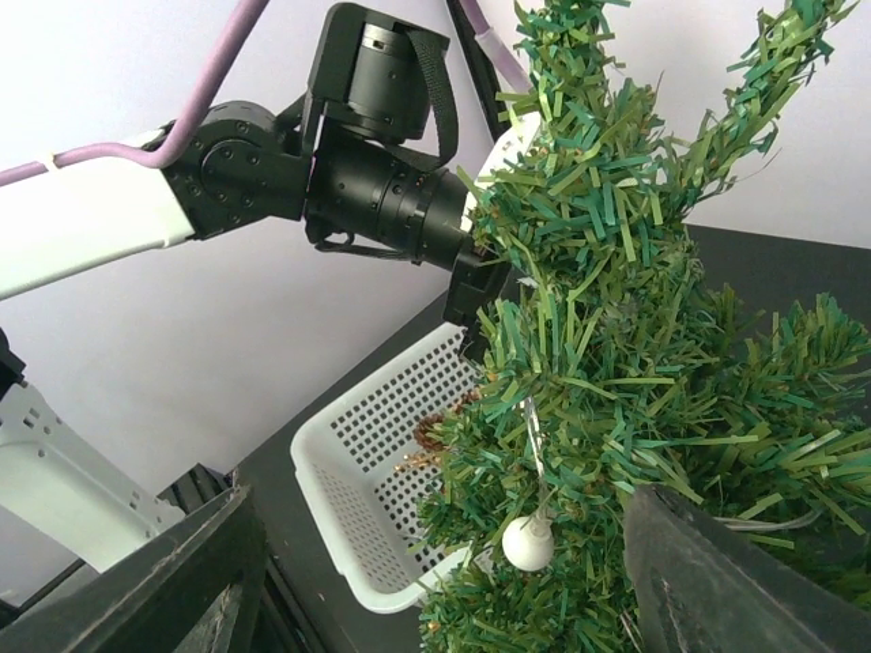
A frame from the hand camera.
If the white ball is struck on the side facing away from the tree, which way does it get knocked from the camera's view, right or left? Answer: right
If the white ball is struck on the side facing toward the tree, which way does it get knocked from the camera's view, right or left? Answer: left
